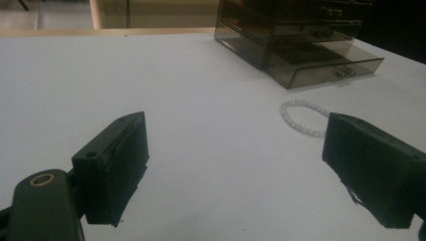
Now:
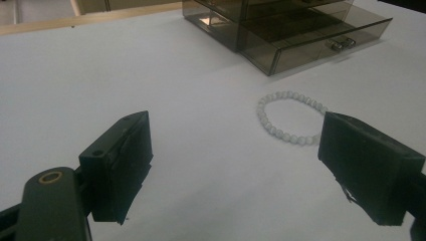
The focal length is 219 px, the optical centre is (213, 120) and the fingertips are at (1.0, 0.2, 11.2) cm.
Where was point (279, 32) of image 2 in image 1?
[295, 59]
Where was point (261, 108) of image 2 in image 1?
[284, 109]
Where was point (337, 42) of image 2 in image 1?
[340, 70]
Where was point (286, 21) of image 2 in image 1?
[301, 51]
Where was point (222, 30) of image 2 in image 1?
[249, 52]
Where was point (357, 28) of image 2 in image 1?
[356, 61]
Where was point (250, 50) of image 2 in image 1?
[272, 69]
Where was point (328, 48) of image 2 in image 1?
[333, 74]
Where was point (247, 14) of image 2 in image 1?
[273, 41]
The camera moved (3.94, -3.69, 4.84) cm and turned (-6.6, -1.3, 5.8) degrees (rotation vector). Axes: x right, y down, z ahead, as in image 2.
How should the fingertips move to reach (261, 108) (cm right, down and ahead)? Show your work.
In image 1: (284, 109)
Lens distortion: small
Without the rotation = (284, 109) rotated by (6.6, 1.3, -5.8) degrees = (288, 76)
Disparity in y = 76 - 108 = -32 px
Pixels from centre = 76 - 120 = -44 px
Depth = (focal length · move down - pixels from centre · move ahead) / disparity = (219 · (-3.69) - (-44) · 4.84) / (-32) = (-808.11 - (-212.96)) / (-32) = -595.15 / (-32) = 18.6 cm
Right of the camera = (x - centre x) · depth / focal length = (261 - 213) · 18.6 / 219 = 4.1 cm
Down from the camera = (y - centre y) · depth / focal length = (108 - 120) · 18.6 / 219 = -1.0 cm
From the fingertips = (right, down, depth) - fingertips = (4.1, -1.0, 18.6) - (1.0, 0.2, 11.2) = (3.1, -1.2, 7.4) cm
If I closed now, would that point be between the fingertips? no
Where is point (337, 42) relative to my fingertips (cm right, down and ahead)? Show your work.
In image 1: (340, 70)
Lens distortion: small
Without the rotation = (340, 70) rotated by (6.6, 1.3, -5.8) degrees = (344, 28)
Disparity in y = 28 - 42 = -14 px
Pixels from centre = 28 - 120 = -92 px
Depth = (focal length · move down - pixels from centre · move ahead) / disparity = (219 · (-3.69) - (-92) · 4.84) / (-14) = (-808.11 - (-445.28)) / (-14) = -362.83 / (-14) = 25.9 cm
Right of the camera ≈ 14.8 cm
Down from the camera ≈ -9.3 cm
From the fingertips = (right, down, depth) - fingertips = (14.8, -9.3, 25.9) - (1.0, 0.2, 11.2) = (13.8, -9.5, 14.7) cm
If I closed now, would that point be between the fingertips? no
